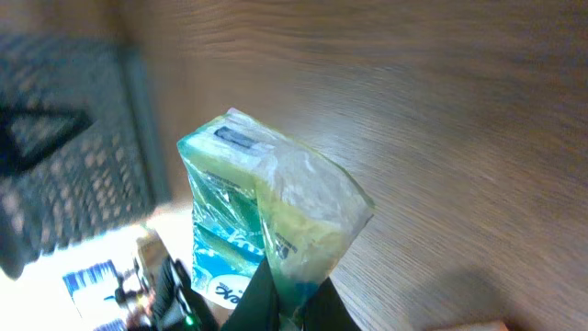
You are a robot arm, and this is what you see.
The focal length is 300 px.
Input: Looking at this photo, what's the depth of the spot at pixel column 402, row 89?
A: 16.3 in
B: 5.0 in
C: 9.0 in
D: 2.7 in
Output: B
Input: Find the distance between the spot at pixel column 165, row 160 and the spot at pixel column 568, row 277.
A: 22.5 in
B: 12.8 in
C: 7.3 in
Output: A
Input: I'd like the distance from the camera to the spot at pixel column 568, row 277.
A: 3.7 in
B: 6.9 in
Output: A
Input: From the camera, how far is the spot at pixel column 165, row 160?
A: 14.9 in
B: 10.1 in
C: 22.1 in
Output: C
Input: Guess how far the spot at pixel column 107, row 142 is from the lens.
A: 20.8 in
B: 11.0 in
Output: A
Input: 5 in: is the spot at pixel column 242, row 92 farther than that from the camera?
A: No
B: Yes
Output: B
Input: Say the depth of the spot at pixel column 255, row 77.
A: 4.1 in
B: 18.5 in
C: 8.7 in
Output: C
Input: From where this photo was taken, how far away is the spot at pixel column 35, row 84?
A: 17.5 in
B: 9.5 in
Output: A
